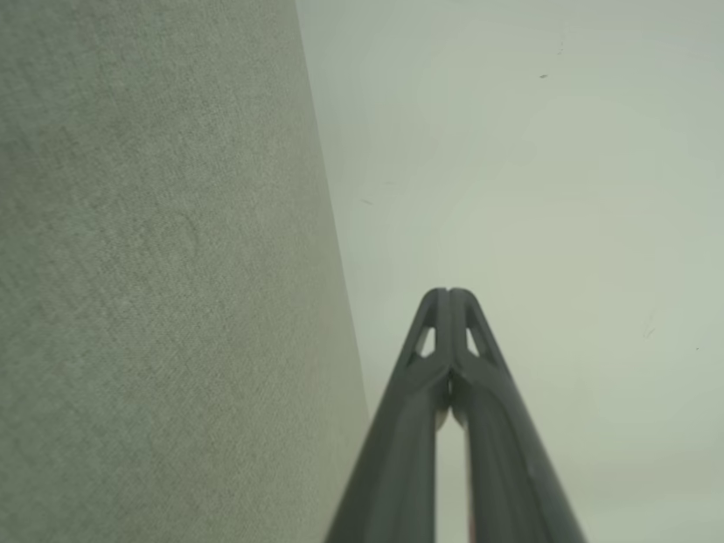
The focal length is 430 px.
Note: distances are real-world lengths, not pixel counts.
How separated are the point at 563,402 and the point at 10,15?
0.862m

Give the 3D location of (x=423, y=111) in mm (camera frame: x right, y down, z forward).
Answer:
(80, -207, 539)

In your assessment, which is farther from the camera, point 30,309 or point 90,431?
point 90,431

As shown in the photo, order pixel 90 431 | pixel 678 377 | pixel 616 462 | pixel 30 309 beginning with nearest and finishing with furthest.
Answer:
pixel 30 309
pixel 90 431
pixel 678 377
pixel 616 462

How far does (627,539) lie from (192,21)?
4.021ft

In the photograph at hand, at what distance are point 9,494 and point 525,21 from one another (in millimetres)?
562

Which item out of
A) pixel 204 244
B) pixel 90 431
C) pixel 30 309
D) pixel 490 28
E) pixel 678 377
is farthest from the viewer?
pixel 678 377

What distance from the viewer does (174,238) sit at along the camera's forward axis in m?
0.194

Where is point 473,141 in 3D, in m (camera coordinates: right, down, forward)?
(0.149, -0.175, 0.551)

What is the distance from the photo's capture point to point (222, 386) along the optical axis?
9.29 inches

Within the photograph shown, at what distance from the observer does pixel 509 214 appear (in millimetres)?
603

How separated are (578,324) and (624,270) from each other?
127mm

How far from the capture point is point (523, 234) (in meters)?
0.619

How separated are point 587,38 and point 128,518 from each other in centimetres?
58.4

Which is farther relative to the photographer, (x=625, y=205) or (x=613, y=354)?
(x=613, y=354)

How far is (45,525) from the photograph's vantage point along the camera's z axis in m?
0.148

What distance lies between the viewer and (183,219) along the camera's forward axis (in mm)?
198

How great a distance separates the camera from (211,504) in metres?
0.235

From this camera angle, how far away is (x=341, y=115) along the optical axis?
56.1 centimetres

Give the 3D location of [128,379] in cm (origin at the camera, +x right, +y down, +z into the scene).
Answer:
(-8.8, 4.1, 17.6)

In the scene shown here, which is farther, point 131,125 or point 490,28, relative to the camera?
point 490,28

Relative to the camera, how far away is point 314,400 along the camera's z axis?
0.386 m
